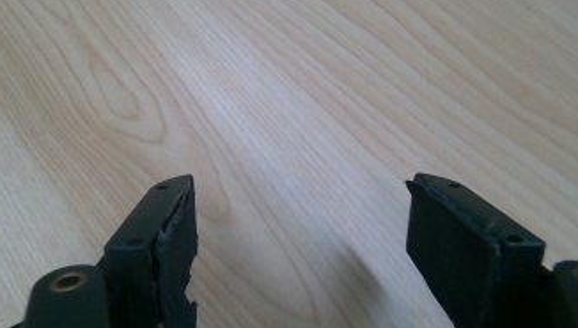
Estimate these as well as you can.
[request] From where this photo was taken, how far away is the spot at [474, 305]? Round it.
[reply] Roughly 7 centimetres.
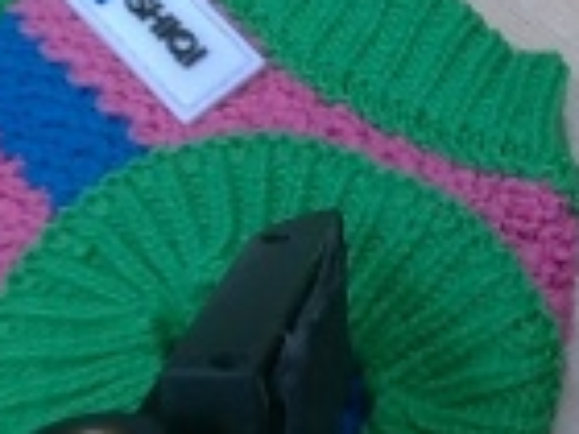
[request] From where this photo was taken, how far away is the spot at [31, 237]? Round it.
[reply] Roughly 11 centimetres.
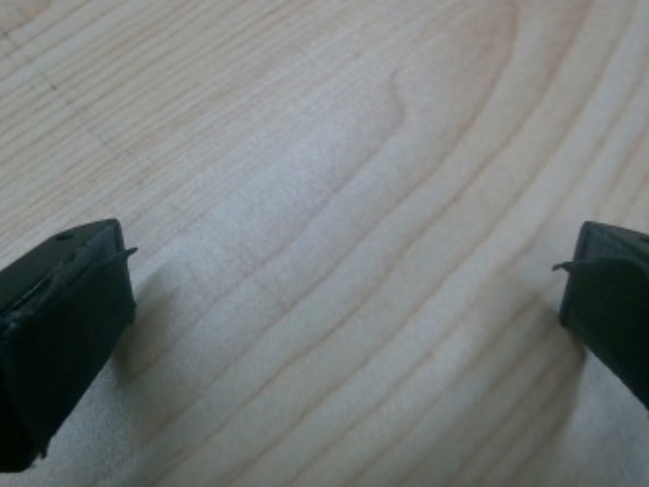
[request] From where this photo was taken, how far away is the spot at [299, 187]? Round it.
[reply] Roughly 11 centimetres.
